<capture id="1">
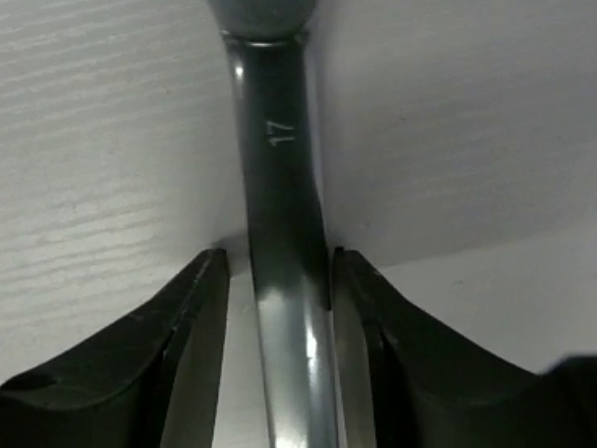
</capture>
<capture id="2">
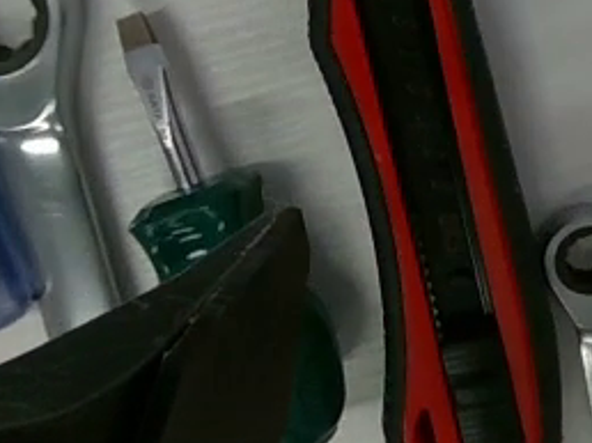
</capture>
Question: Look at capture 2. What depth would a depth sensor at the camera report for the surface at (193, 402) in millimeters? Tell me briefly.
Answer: Approximately 95 millimeters.

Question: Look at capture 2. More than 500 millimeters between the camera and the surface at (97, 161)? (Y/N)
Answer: N

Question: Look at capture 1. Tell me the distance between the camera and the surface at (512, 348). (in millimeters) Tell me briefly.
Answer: 163 millimeters, roughly.

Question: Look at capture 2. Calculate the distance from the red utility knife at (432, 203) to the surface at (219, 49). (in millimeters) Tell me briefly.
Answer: Close to 55 millimeters.

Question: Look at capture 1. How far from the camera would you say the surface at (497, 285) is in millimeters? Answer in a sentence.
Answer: Its depth is about 154 millimeters.

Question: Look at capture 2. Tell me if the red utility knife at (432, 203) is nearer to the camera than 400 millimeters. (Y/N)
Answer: Y

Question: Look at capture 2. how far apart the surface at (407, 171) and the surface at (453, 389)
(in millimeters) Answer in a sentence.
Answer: My estimate is 49 millimeters.

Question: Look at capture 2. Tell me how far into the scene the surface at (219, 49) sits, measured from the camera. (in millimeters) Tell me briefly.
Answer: Close to 190 millimeters.

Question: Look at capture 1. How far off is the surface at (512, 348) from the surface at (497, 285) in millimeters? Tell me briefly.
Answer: Looks like 20 millimeters.

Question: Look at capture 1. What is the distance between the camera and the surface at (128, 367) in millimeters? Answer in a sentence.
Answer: I'd say 80 millimeters.

